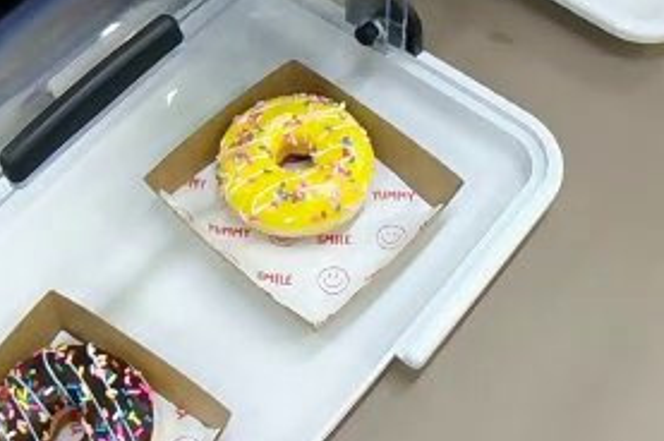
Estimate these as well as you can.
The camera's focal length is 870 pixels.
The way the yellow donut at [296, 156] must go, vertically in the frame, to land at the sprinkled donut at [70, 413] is down.
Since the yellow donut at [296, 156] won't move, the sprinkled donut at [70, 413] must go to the right in the image to meet it.
